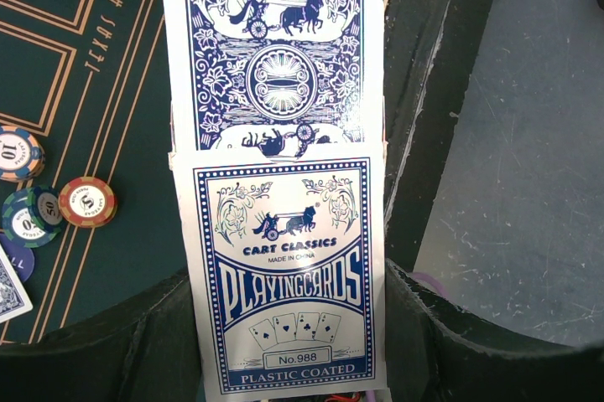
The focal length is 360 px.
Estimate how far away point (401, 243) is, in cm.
38.0
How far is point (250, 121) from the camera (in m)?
0.106
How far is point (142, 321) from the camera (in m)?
0.081
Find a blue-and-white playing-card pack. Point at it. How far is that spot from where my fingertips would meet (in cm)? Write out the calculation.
Where the fingertips would meet: at (295, 263), depth ~ 14.8 cm
Blue-and-white playing-card pack: at (276, 60), depth ~ 10.6 cm
Ahead = object depth - fingertip depth = 10.6 - 14.8 = -4.2 cm
Right of the fingertips ~ -0.3 cm
Down from the fingertips ~ -6.6 cm
Distance = sqrt(ahead**2 + right**2 + down**2) = sqrt((-4.2)**2 + (-0.3)**2 + (-6.6)**2) = 7.8 cm
